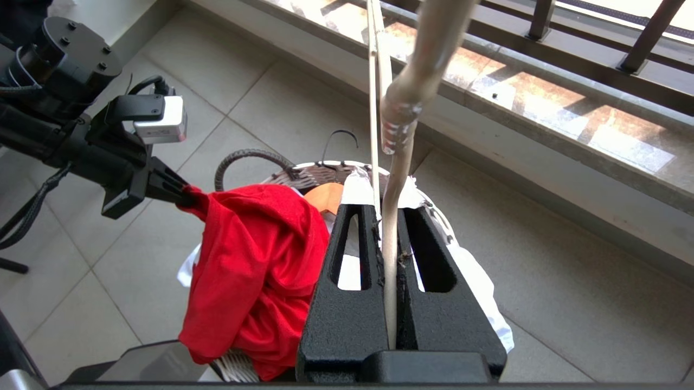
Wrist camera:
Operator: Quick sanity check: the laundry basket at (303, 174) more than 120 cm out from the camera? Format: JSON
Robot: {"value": false}
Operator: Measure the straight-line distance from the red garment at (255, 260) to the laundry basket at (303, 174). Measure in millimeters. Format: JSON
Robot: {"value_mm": 186}
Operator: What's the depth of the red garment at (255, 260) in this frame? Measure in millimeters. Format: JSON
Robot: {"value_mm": 393}
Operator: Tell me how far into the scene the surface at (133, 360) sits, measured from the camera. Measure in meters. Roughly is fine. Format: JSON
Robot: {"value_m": 0.59}
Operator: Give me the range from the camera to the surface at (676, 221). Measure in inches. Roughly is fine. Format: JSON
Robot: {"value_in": 19}
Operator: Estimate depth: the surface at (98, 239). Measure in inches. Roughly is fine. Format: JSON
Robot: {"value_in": 41}
